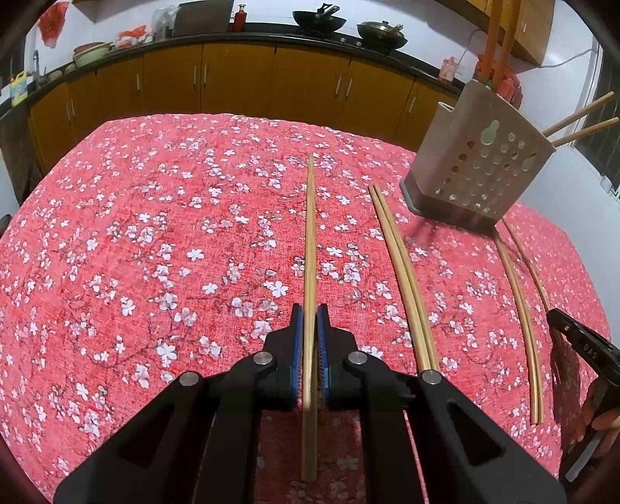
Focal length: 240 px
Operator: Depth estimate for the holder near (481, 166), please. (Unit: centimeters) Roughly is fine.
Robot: about 17 cm
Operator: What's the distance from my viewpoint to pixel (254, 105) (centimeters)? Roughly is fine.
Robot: about 108 cm
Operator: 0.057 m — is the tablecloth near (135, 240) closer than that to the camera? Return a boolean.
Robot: false
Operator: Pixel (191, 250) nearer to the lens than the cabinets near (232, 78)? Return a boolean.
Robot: true
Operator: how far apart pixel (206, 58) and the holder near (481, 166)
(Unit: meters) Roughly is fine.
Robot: about 1.30 m
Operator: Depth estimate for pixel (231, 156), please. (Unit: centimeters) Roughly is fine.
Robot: about 22 cm
